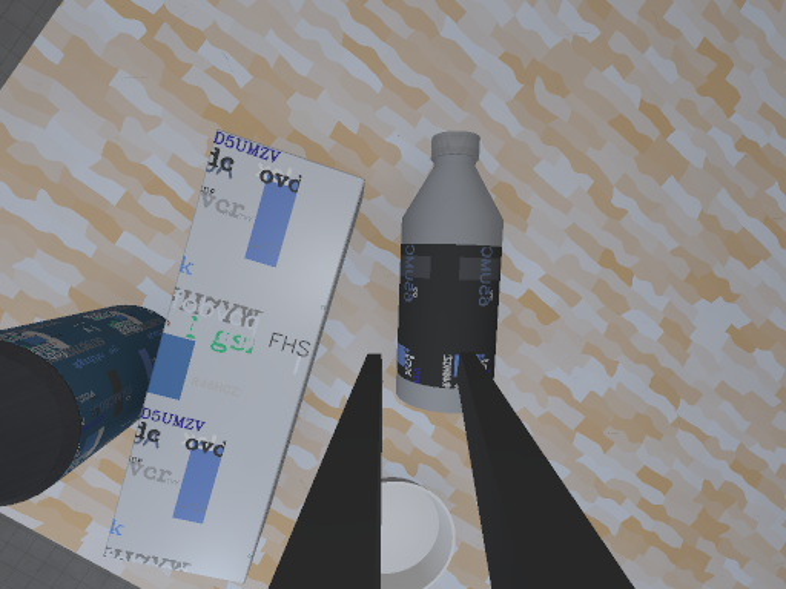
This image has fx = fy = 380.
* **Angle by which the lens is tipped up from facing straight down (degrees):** 8°
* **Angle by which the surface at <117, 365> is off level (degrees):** 90°
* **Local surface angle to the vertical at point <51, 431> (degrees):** 90°
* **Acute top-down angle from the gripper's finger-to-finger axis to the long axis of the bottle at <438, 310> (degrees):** 87°
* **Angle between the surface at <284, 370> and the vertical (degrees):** 90°
